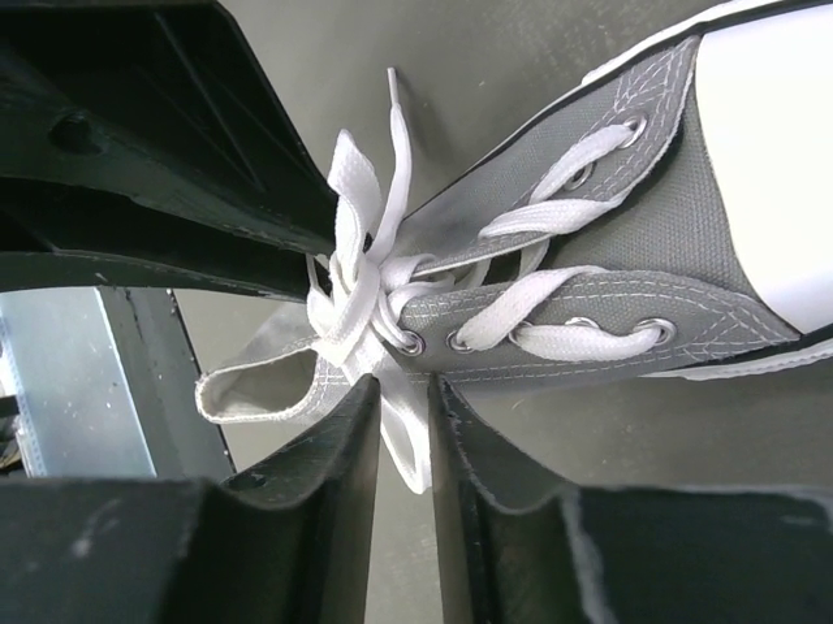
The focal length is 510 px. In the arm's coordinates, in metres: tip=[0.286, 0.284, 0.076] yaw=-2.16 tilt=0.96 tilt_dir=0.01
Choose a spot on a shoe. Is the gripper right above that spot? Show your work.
Shoe: pixel (643, 233)
Going straight down, the gripper lands at: (404, 385)
Error right in the picture: about 0.060 m
Error up in the picture: about 0.044 m
Picture right, in the arm's axes = (cos(yaw), sin(yaw)) = (cos(-2.16), sin(-2.16)) = (-0.556, -0.831)
Picture up, in the arm's axes = (-sin(yaw), cos(yaw)) = (0.831, -0.556)
Move = error right * picture right + error up * picture up = 0.060 * (-0.556, -0.831) + 0.044 * (0.831, -0.556) = (0.003, -0.074) m
Target = tip + move = (0.286, 0.284) + (0.003, -0.074) = (0.289, 0.210) m
Distance to move = sqrt(0.003^2 + (-0.074)^2) = 0.074 m
Lined up (within 0.02 m)? 0.074 >= 0.02, so no
